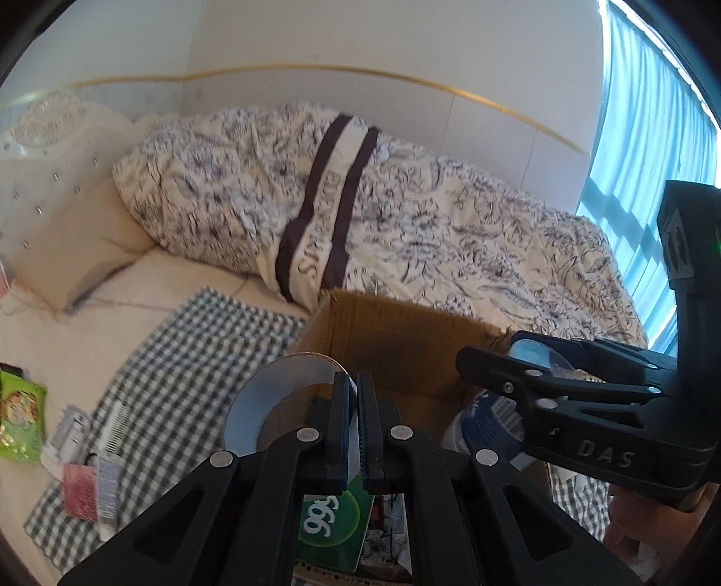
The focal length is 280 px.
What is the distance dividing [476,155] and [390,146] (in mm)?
540

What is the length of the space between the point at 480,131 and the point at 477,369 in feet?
3.898

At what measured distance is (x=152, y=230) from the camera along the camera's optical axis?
0.537 metres

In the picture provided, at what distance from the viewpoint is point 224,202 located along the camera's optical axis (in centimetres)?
48.2

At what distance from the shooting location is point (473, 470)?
0.061 metres

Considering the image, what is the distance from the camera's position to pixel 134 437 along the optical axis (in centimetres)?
23.7

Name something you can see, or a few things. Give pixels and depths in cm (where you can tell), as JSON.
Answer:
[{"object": "comb", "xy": [115, 422]}, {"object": "checked cloth", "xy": [203, 352], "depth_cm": 37.3}, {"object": "thin silvery disc", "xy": [271, 392], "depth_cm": 15.7}, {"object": "pink sachet", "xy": [79, 492]}, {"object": "green pack", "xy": [331, 528], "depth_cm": 16.7}]

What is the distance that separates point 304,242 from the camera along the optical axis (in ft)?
1.510

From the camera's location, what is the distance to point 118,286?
1.490 ft

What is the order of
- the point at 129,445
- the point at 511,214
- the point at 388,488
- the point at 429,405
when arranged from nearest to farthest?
the point at 388,488
the point at 129,445
the point at 429,405
the point at 511,214

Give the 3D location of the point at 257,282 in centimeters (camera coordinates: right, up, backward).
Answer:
(-18.7, 5.5, -54.4)

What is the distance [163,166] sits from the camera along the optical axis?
482mm

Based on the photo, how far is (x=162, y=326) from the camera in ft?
1.251

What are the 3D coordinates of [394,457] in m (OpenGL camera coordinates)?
(0.013, -0.043, -0.072)

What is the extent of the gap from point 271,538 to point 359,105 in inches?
49.57

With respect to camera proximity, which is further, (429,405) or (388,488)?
(429,405)

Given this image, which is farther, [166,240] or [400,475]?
[166,240]

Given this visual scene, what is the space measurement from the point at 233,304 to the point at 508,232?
662mm
